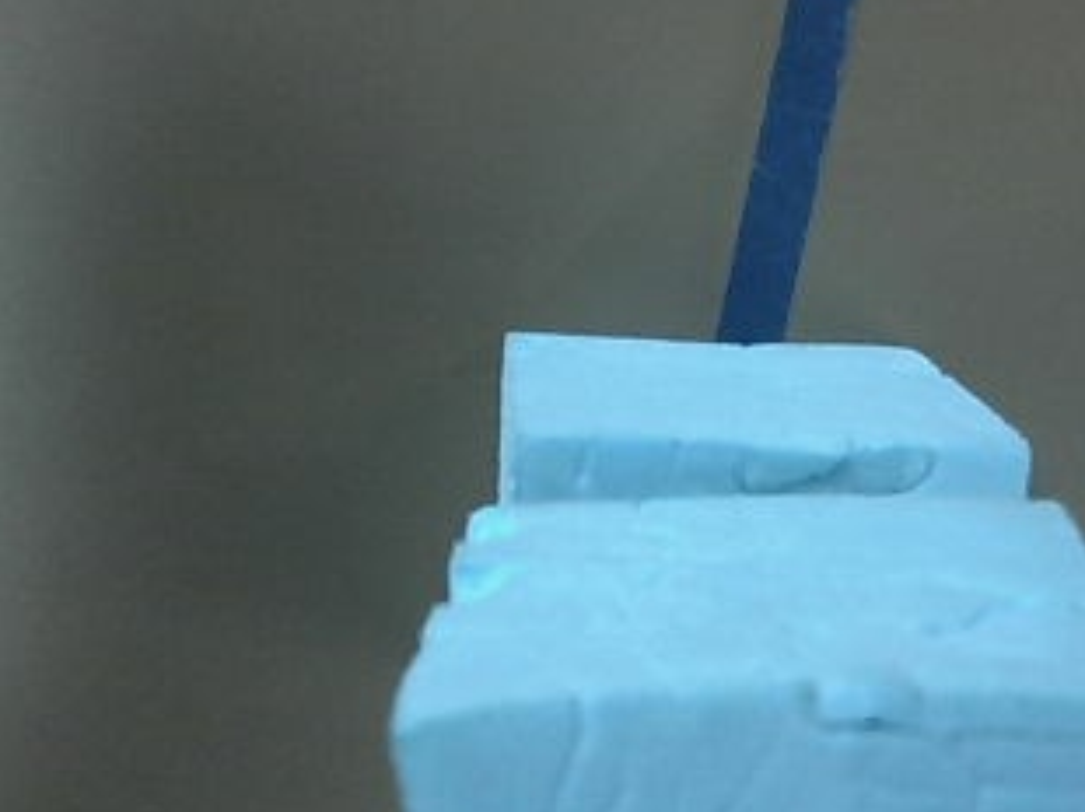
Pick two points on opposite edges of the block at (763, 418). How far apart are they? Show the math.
True size ~ 6.1 cm
Opposite edges: (502, 418), (999, 418)
Size in the image = 999 - 502 = 497 px
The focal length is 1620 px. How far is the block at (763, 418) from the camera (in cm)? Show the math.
Distance = focal length * true size / size in the image = 1620 * 6.1 / 497 = 19.9 cm
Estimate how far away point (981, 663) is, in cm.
12.2
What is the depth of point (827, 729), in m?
0.12
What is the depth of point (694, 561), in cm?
14.1
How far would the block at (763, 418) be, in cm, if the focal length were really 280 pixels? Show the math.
Distance = focal length * true size / size in the image = 280 * 6.1 / 497 = 3.4 cm
